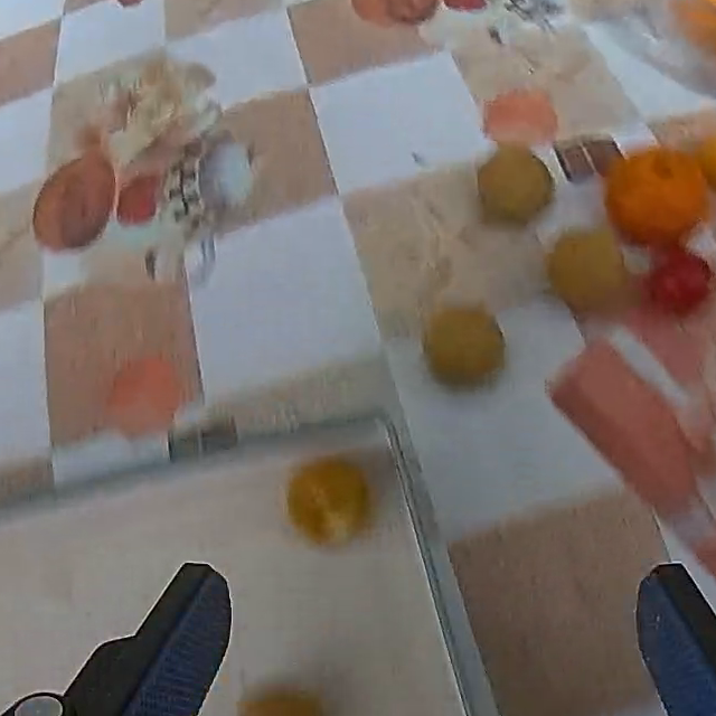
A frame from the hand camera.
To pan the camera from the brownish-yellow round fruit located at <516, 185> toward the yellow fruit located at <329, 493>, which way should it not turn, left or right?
Right.

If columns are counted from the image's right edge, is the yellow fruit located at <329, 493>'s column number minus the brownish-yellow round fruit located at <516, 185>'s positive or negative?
Positive.

